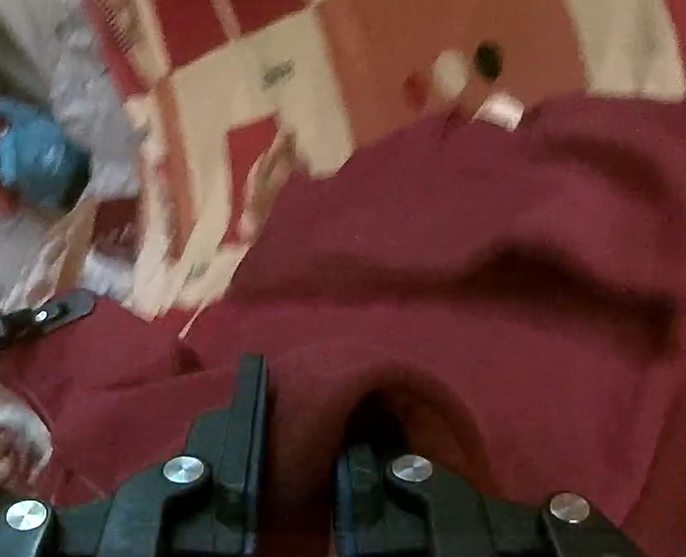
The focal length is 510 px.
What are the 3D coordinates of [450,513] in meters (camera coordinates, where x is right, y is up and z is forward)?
(0.018, -0.038, 0.075)

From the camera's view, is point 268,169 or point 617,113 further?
point 268,169

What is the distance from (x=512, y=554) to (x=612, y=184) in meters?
0.232

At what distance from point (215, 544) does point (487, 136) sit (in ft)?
1.188

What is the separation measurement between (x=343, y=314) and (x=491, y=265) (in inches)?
4.68

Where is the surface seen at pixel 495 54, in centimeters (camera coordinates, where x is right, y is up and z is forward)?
(13.3, 18.5, 39.2)

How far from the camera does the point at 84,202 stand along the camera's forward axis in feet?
2.756

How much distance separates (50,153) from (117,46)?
568 mm

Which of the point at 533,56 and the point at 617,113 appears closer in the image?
the point at 617,113

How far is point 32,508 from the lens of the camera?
2.60 inches

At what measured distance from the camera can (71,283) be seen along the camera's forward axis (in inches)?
28.26

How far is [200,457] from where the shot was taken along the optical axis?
0.292 feet

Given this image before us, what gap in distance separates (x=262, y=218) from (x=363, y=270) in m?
0.263

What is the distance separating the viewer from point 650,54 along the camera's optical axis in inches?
11.63

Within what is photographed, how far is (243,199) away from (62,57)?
0.615 metres

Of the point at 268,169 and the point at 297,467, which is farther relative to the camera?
the point at 268,169

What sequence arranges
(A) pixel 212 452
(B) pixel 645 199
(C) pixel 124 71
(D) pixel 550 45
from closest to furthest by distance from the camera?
(A) pixel 212 452, (B) pixel 645 199, (D) pixel 550 45, (C) pixel 124 71

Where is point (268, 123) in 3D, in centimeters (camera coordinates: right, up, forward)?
(-8.5, 17.9, 57.3)

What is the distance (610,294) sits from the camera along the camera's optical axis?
0.721ft

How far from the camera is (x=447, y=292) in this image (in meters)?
0.293

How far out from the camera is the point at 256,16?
522 mm

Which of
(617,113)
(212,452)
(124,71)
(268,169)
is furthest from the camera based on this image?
(124,71)

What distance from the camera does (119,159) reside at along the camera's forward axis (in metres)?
0.903
